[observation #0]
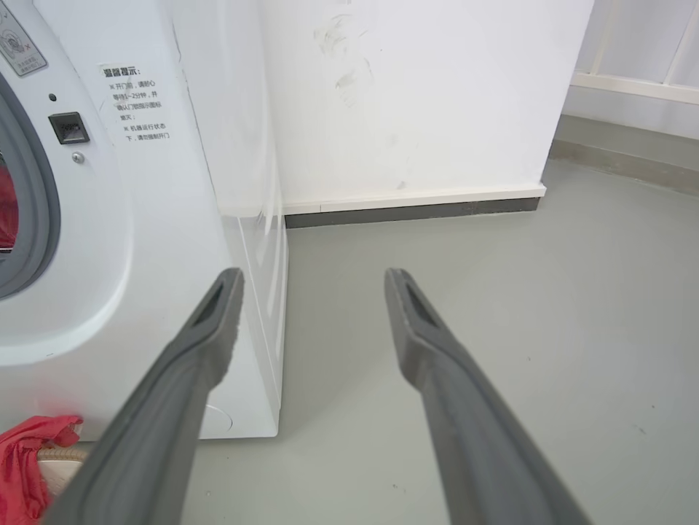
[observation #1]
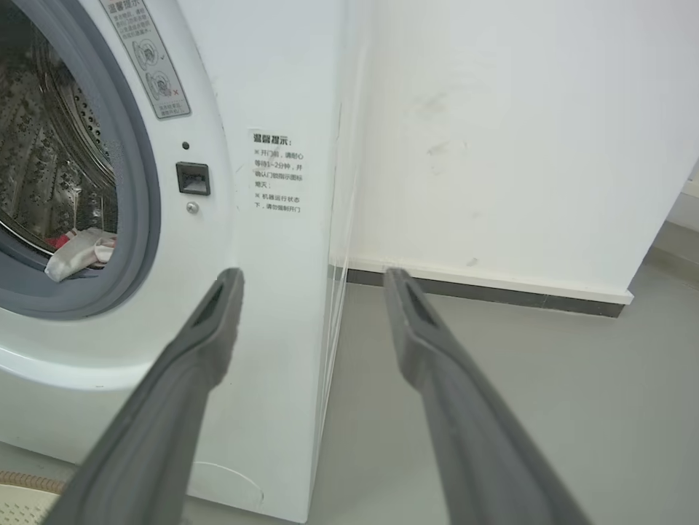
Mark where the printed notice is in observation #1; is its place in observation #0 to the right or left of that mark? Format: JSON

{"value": "left"}

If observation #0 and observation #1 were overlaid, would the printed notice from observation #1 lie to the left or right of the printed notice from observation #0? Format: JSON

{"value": "right"}

